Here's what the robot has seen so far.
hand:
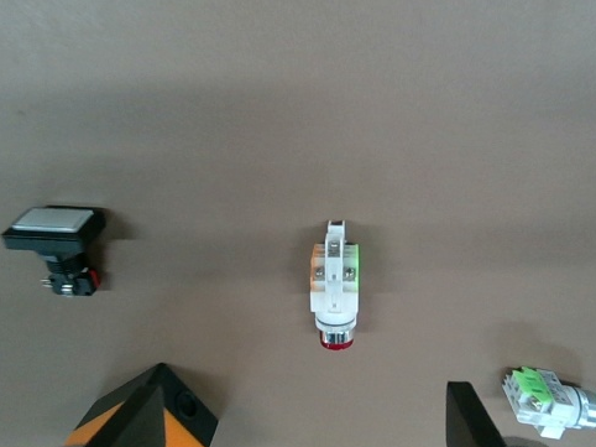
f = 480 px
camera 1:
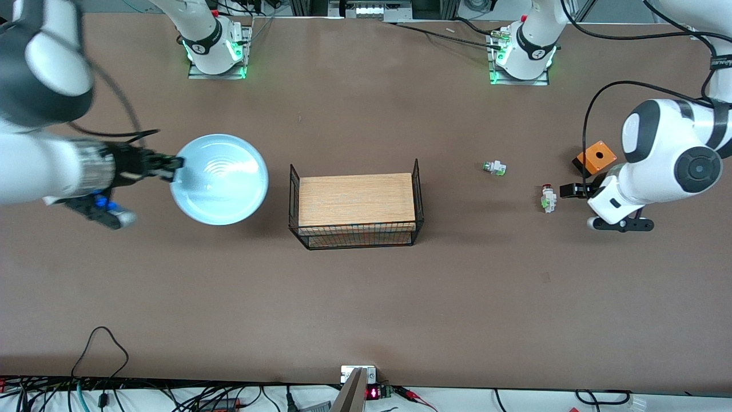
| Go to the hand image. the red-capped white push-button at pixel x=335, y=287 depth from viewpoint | 294 millimetres |
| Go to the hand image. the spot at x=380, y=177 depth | 301 millimetres |
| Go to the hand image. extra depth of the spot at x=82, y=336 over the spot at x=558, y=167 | 87 millimetres |
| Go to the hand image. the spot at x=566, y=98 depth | 269 millimetres |
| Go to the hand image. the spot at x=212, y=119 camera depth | 299 millimetres |
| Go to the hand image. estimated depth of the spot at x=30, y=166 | 325 millimetres |
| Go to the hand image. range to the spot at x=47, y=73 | 300 millimetres |
